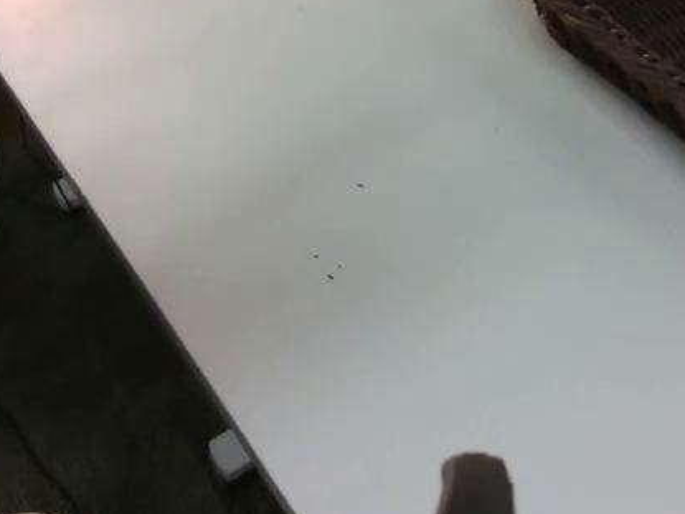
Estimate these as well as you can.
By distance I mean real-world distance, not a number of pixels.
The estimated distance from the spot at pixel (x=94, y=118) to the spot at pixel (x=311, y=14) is 6.4 inches.
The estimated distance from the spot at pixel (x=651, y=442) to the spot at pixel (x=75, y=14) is 19.5 inches.
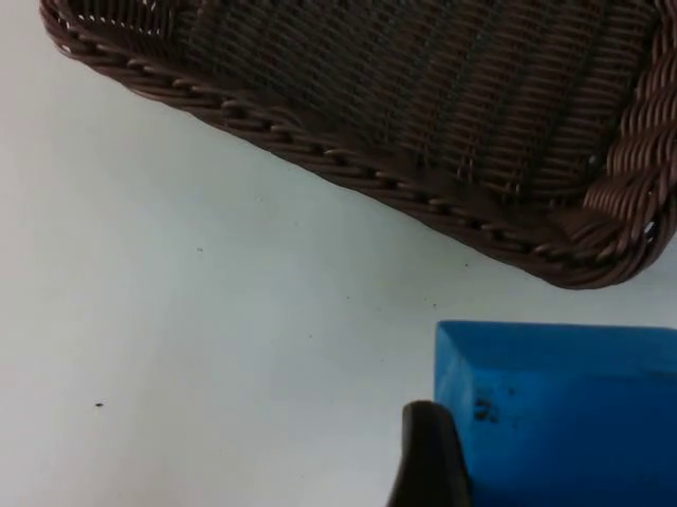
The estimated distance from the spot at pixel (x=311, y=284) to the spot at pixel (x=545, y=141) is 5.1 inches.
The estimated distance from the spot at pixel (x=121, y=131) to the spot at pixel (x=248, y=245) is 3.8 inches.
